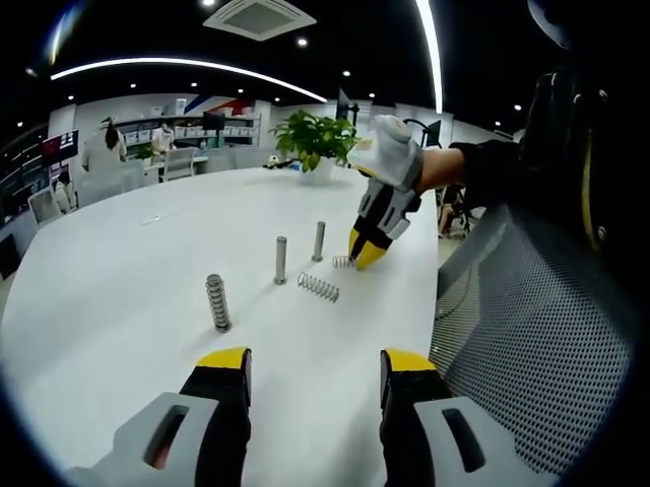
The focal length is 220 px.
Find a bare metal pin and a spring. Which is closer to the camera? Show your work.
Bare metal pin: pixel (317, 258), depth ~ 31.9 cm
Spring: pixel (328, 291), depth ~ 25.8 cm
Compare the depths: 25.8 < 31.9
Answer: spring
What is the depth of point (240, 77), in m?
3.75
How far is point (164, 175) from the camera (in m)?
2.20
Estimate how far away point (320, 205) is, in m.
0.60
